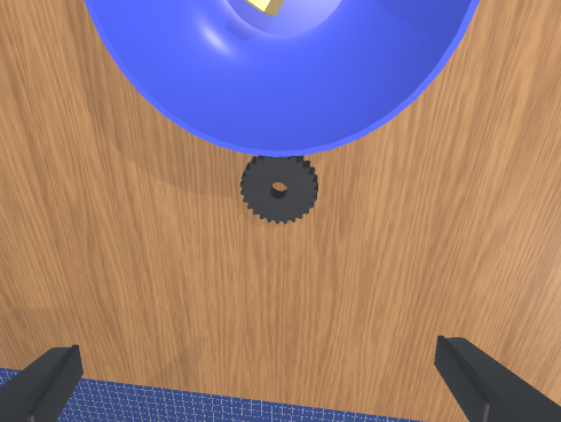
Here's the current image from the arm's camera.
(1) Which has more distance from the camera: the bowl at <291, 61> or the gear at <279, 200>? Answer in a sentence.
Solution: That's the gear.
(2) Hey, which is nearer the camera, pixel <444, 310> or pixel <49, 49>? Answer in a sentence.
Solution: Pixel <49, 49> is closest.
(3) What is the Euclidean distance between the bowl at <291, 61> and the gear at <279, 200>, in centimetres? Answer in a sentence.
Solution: It's about 8.2 cm.
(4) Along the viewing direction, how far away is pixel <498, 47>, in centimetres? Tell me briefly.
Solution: 22.1 cm, roughly.
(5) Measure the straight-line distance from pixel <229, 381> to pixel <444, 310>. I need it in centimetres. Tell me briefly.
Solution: approx 19.5 cm
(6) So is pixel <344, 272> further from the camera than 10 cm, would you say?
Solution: yes
